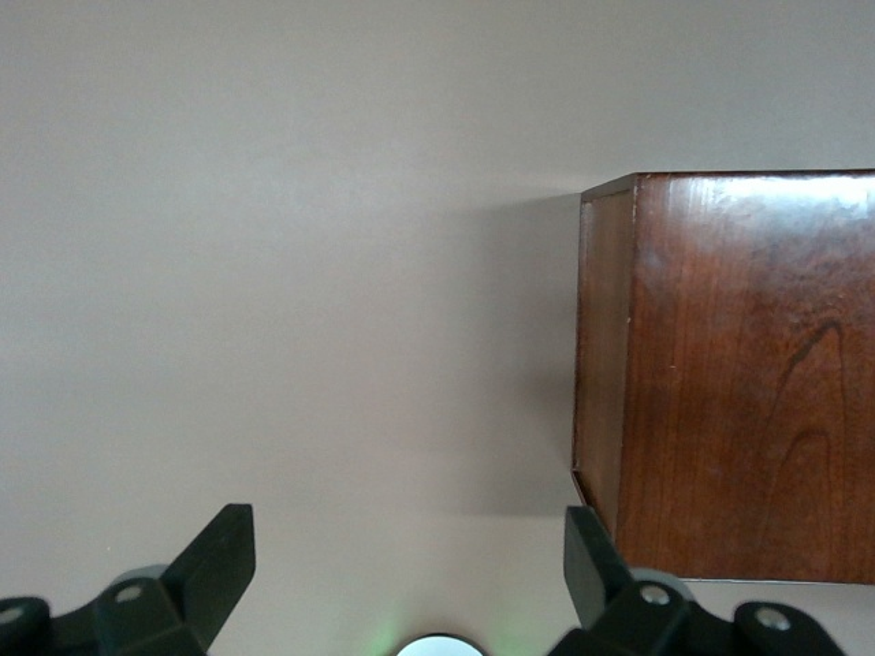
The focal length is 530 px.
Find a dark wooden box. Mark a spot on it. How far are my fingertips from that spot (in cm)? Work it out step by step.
Where the fingertips would meet: pixel (408, 534), depth ≈ 16.4 cm
Dark wooden box: pixel (725, 395), depth ≈ 42.6 cm
Ahead = object depth - fingertip depth = 42.6 - 16.4 = 26.2 cm
Right of the fingertips ≈ 24.0 cm
Down from the fingertips ≈ -1.2 cm
Distance = √(ahead² + right² + down²) = √(26.2² + 24.0² + (-1.2)²) = 35.6 cm
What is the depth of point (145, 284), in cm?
66.2
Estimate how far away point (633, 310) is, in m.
0.418
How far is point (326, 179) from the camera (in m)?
0.624
